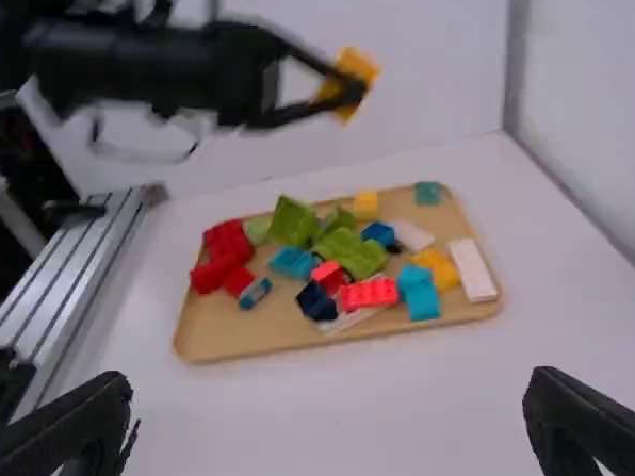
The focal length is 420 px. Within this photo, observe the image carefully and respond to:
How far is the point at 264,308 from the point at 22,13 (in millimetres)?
364

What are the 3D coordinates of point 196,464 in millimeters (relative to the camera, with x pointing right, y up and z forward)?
(-111, -208, 383)

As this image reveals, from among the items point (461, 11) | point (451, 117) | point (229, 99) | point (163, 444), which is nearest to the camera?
point (229, 99)

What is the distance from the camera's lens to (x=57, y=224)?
0.72 m

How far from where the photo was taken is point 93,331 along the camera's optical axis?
552mm

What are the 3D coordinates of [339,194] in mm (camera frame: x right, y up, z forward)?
(36, 72, 691)

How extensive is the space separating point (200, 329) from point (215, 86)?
0.33m

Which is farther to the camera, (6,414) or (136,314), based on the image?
(136,314)

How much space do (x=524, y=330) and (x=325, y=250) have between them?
245 millimetres

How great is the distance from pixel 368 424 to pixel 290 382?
9.3 centimetres

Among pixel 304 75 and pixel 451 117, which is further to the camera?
pixel 451 117

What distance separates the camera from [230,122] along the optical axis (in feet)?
0.89

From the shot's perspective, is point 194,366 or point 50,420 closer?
point 50,420

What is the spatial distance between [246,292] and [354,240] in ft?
0.50

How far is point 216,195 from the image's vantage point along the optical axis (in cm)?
77.2

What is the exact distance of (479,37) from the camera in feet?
2.12

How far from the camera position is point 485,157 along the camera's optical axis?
0.69 meters

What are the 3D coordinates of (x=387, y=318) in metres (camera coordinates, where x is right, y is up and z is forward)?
(0.077, -0.090, 0.461)

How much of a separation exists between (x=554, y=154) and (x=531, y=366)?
1.241 feet

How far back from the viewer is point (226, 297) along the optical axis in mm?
544

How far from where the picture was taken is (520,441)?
1.111 feet

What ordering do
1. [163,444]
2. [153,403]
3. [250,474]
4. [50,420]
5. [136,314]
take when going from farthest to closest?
1. [136,314]
2. [153,403]
3. [163,444]
4. [250,474]
5. [50,420]

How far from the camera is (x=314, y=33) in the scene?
0.64m
